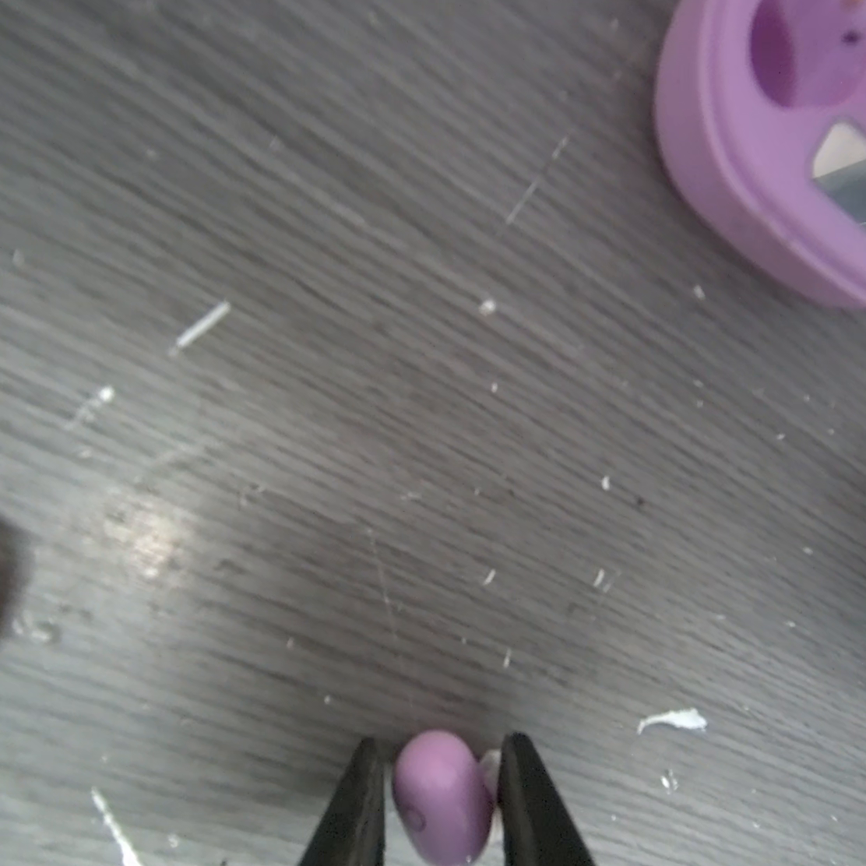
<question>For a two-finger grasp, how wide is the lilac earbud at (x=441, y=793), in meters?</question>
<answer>0.016 metres or so.</answer>
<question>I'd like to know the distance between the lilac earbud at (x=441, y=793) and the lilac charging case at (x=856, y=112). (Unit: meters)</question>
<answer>Approximately 0.114 metres.</answer>
